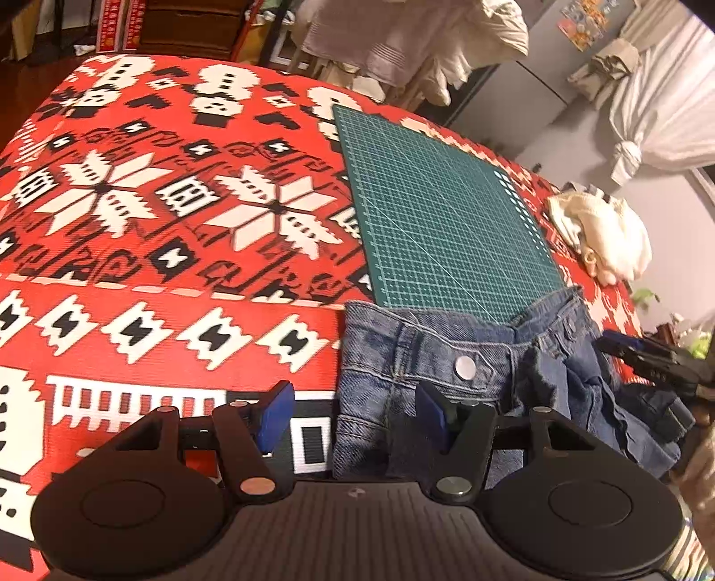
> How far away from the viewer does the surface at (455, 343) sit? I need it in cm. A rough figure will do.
22
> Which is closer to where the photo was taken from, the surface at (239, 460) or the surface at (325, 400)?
surface at (239, 460)
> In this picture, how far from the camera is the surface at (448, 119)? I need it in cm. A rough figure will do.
142
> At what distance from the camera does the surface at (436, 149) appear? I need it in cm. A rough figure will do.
38
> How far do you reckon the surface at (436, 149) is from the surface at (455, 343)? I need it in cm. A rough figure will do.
28
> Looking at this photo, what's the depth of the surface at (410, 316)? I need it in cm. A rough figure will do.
22
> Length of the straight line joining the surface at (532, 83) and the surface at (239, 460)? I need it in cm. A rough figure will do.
182
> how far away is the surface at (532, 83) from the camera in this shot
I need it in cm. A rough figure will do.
117
